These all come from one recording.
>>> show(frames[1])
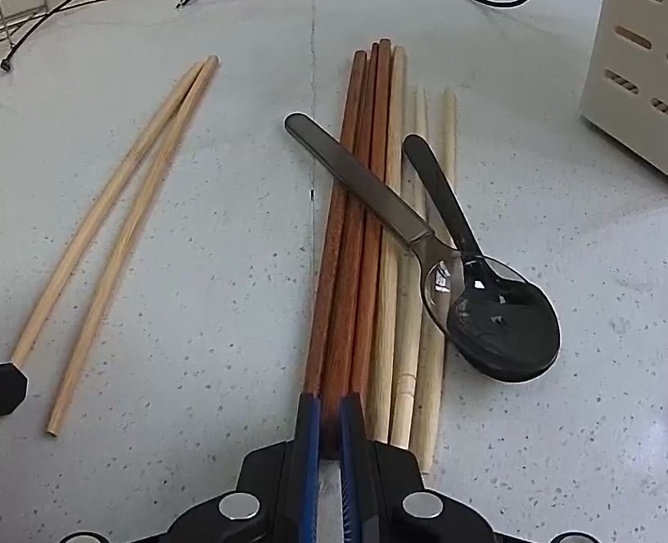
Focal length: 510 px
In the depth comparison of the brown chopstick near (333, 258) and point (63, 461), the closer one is point (63, 461).
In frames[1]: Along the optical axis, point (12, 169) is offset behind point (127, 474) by 0.114 m.
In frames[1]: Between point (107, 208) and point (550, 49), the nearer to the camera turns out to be point (107, 208).
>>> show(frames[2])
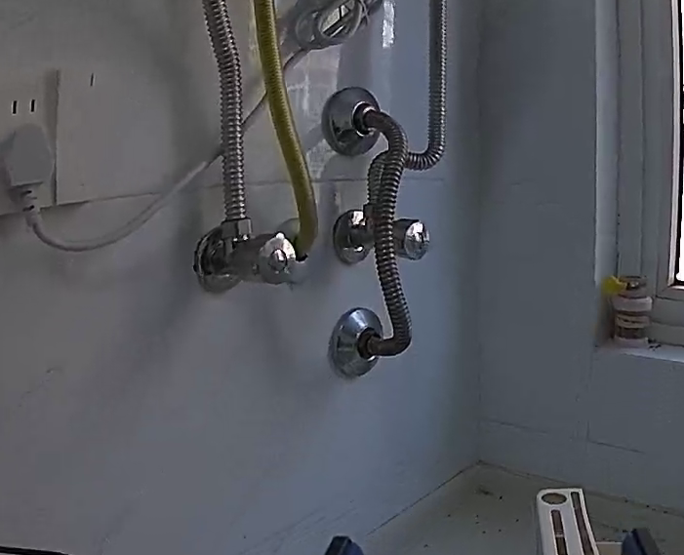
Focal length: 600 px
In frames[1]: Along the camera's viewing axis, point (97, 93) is 0.296 m out.
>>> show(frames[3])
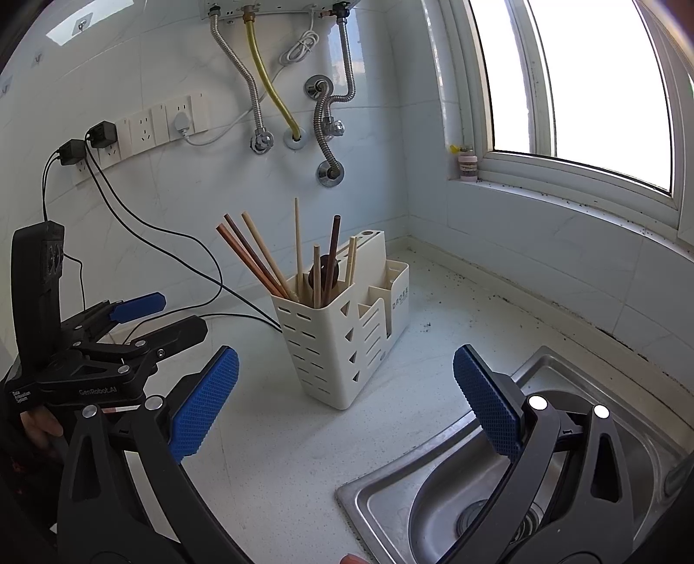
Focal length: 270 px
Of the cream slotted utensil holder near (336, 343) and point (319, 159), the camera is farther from point (319, 159).
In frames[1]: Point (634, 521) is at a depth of 0.115 m.
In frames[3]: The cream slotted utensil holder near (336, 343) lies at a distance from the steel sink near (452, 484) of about 0.228 m.
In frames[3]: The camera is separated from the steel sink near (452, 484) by 0.224 m.
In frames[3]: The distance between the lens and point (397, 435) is 0.286 m.
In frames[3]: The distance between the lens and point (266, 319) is 0.549 m.
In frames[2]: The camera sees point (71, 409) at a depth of 0.372 m.
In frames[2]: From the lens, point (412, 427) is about 0.639 m away.
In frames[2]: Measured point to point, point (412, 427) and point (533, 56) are 0.443 m apart.
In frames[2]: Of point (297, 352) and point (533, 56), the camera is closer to point (297, 352).
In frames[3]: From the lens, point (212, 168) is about 0.478 m away.
